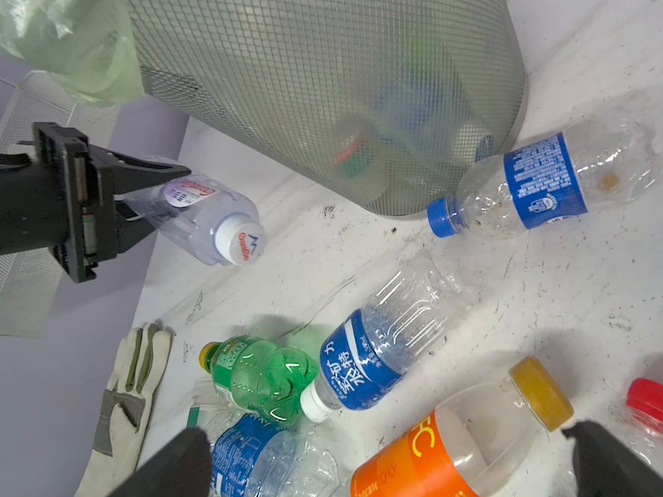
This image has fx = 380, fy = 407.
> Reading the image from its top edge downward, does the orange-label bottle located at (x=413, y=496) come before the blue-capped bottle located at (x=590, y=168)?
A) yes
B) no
B
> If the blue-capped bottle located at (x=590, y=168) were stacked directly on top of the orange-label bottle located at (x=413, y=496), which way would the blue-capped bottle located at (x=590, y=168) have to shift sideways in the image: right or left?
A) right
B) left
B
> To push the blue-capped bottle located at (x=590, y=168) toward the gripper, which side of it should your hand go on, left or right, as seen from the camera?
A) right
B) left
A
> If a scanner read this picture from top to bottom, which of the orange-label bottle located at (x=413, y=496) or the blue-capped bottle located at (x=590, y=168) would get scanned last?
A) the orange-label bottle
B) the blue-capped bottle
A
